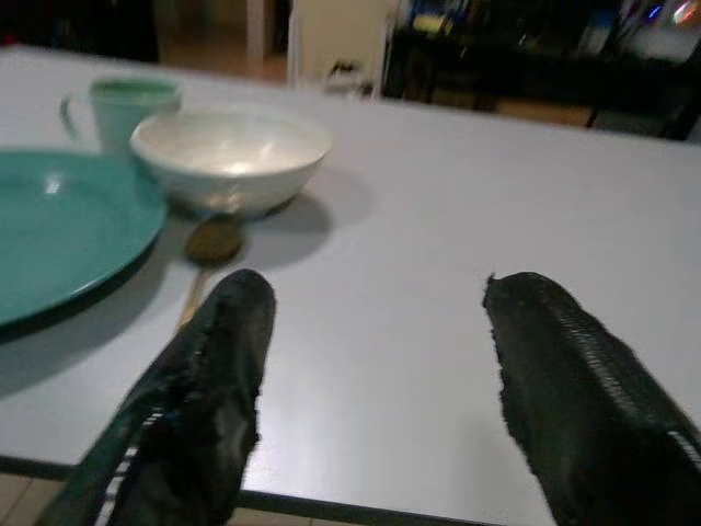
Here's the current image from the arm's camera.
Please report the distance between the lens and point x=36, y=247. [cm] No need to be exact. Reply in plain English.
The camera is 30 centimetres from point x=36, y=247.

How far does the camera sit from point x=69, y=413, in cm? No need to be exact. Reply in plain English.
Roughly 21 centimetres.

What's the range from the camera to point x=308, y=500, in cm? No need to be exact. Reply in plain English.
It's about 19 centimetres away.

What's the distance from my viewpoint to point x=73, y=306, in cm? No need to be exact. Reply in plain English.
Close to 26 centimetres.

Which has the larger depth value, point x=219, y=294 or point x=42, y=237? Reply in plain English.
I'd go with point x=42, y=237.

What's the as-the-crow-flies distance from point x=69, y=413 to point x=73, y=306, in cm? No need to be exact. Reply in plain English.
Somewhere around 7 centimetres.

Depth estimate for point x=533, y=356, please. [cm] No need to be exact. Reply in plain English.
It's roughly 8 centimetres from the lens.

